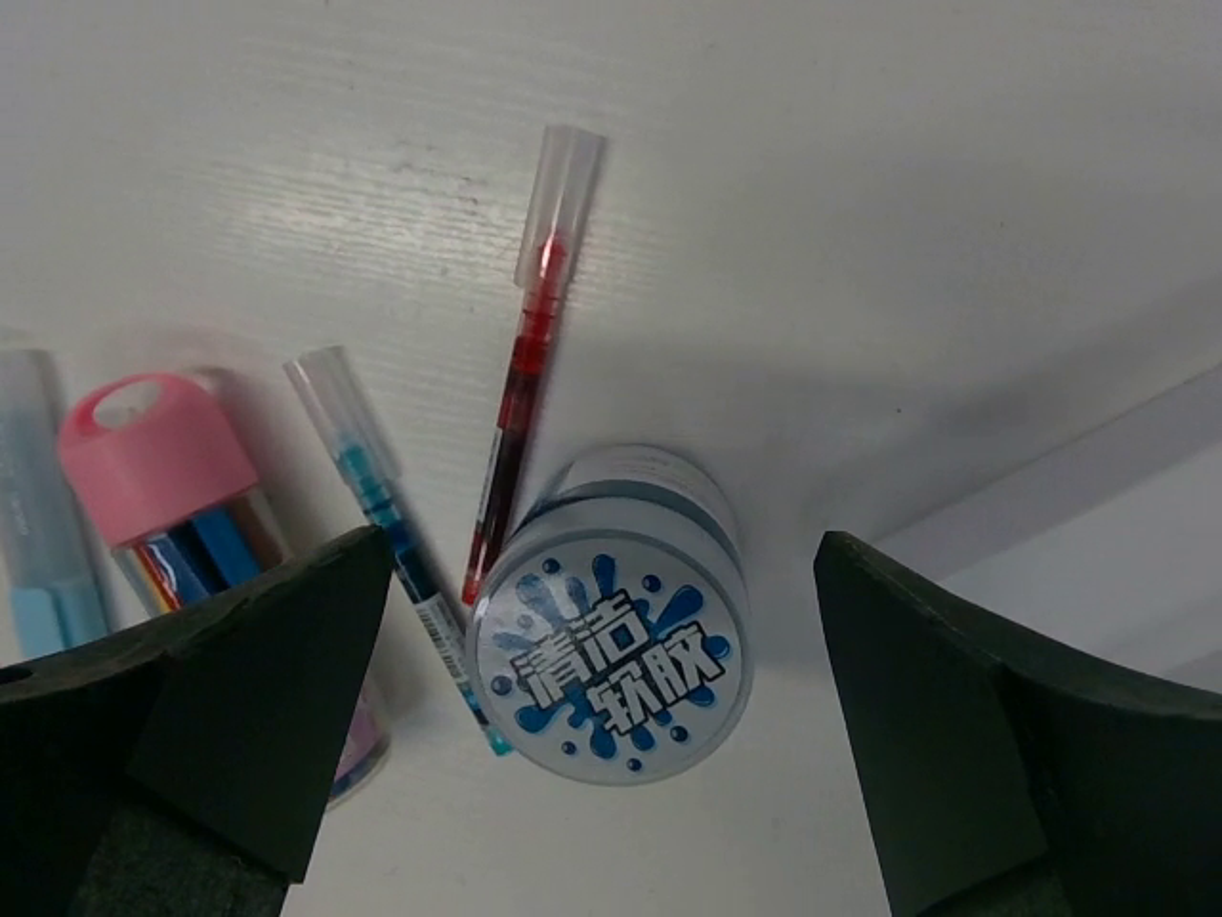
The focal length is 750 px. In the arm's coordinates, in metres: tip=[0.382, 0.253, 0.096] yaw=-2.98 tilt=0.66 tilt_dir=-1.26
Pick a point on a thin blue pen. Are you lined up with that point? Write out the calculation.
Thin blue pen: pixel (325, 383)
Where the gripper would land if it went straight down: (603, 538)
Offset right in the picture ≈ -0.092 m
Offset up in the picture ≈ 0.024 m
Picture right, in the arm's axes = (cos(yaw), sin(yaw)) = (cos(-2.98), sin(-2.98)) = (-0.987, -0.161)
Picture up, in the arm's axes = (-sin(yaw), cos(yaw)) = (0.161, -0.987)
Move = offset right × picture right + offset up × picture up = -0.092 × (-0.987, -0.161) + 0.024 × (0.161, -0.987) = (0.095, -0.009) m
New position = tip + move = (0.382, 0.253) + (0.095, -0.009) = (0.477, 0.244) m
Distance to move = √(0.095² + (-0.009)²) = 0.095 m
Lined up (within 0.02 m)? 0.095 ≥ 0.02, so no
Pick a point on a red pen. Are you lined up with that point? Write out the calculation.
Red pen: pixel (569, 153)
Where the gripper would land if it went straight down: (603, 538)
Offset right in the picture ≈ -0.018 m
Offset up in the picture ≈ 0.087 m
Picture right, in the arm's axes = (cos(yaw), sin(yaw)) = (cos(-2.98), sin(-2.98)) = (-0.987, -0.161)
Picture up, in the arm's axes = (-sin(yaw), cos(yaw)) = (0.161, -0.987)
Move = offset right × picture right + offset up × picture up = -0.018 × (-0.987, -0.161) + 0.087 × (0.161, -0.987) = (0.032, -0.083) m
New position = tip + move = (0.382, 0.253) + (0.032, -0.083) = (0.414, 0.170) m
Distance to move = √(0.032² + (-0.083)²) = 0.089 m
Lined up (within 0.02 m)? 0.089 ≥ 0.02, so no
